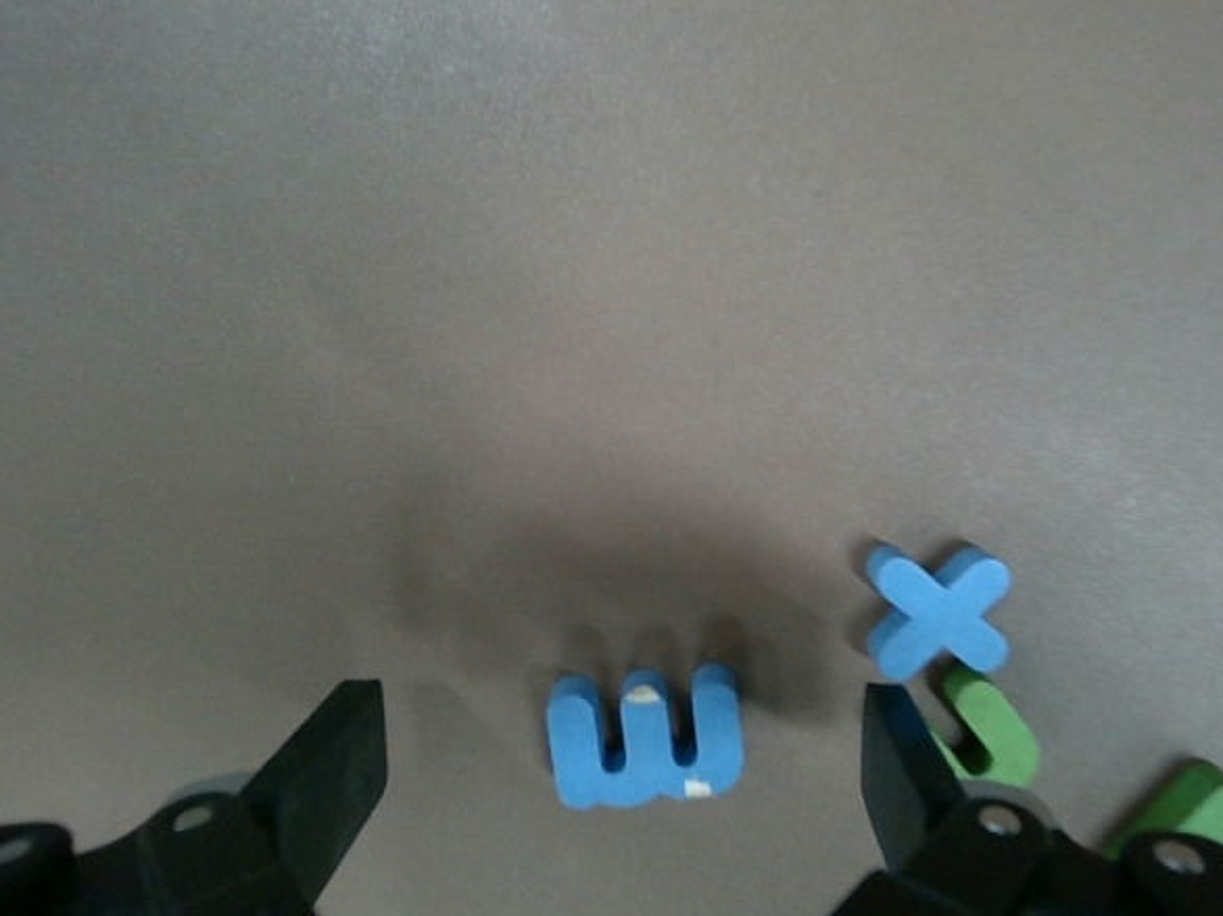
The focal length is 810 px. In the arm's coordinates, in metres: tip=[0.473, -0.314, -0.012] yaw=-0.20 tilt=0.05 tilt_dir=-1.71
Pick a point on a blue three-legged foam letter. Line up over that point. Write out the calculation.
Blue three-legged foam letter: pixel (643, 741)
Going straight down, the gripper lands at: (623, 730)
Offset right in the image: about 0.004 m
Offset up in the image: about 0.004 m
Image right, in the arm's axes = (cos(yaw), sin(yaw)) = (cos(-0.20), sin(-0.20)) = (0.980, -0.199)
Image up, in the arm's axes = (-sin(yaw), cos(yaw)) = (0.199, 0.980)
Move = offset right * image right + offset up * image up = 0.004 * (0.980, -0.199) + 0.004 * (0.199, 0.980) = (0.005, 0.003) m
New position = tip + move = (0.473, -0.314) + (0.005, 0.003) = (0.478, -0.311) m
Distance to move = sqrt(0.005^2 + 0.003^2) = 0.006 m
Already lined up (within 0.02 m)? 0.006 < 0.02, so yes
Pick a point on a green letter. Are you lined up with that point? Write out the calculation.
Green letter: pixel (986, 733)
Going straight down, the gripper lands at: (623, 730)
Offset right in the image: about 0.069 m
Offset up in the image: about 0.005 m
Image right, in the arm's axes = (cos(yaw), sin(yaw)) = (cos(-0.20), sin(-0.20)) = (0.980, -0.199)
Image up, in the arm's axes = (-sin(yaw), cos(yaw)) = (0.199, 0.980)
Move = offset right * image right + offset up * image up = 0.069 * (0.980, -0.199) + 0.005 * (0.199, 0.980) = (0.069, -0.009) m
New position = tip + move = (0.473, -0.314) + (0.069, -0.009) = (0.542, -0.323) m
Distance to move = sqrt(0.069^2 + (-0.009)^2) = 0.070 m
Lined up (within 0.02 m)? 0.070 >= 0.02, so no
